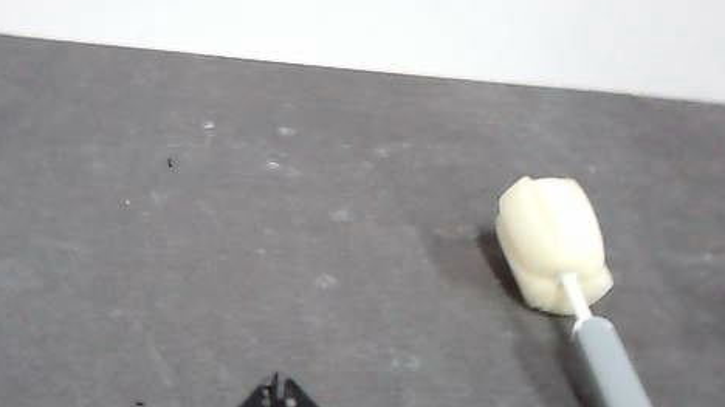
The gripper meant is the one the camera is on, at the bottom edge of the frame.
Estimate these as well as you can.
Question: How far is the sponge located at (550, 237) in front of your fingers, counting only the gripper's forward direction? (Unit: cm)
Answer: 24 centimetres

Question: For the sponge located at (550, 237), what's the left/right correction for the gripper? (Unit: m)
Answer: Right: 0.14 metres

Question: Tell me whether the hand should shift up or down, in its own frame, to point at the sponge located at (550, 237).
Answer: Down

